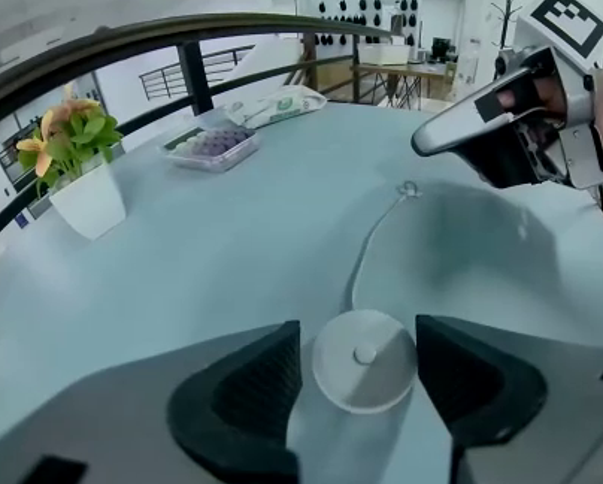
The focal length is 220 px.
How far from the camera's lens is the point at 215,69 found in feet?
12.355

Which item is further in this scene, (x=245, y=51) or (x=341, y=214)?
(x=245, y=51)

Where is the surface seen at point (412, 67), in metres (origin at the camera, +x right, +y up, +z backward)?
(0.681, 1.134, -1.076)

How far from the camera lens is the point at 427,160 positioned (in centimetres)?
23.4

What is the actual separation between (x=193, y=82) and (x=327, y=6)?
4800 millimetres

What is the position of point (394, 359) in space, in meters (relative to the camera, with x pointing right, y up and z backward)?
(0.036, -0.050, -0.085)

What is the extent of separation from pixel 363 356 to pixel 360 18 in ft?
16.938

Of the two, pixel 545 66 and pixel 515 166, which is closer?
pixel 545 66

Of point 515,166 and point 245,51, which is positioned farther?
point 245,51

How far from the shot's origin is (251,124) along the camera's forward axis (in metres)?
0.363

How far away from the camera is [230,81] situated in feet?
2.179

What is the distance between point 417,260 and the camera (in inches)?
5.73

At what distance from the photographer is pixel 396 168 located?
0.230 m

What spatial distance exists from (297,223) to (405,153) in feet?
0.584

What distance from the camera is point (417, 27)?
2.573 m

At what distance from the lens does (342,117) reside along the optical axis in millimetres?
372

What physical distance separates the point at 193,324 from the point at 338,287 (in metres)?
0.096

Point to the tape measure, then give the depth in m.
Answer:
(361,365), 0.088 m
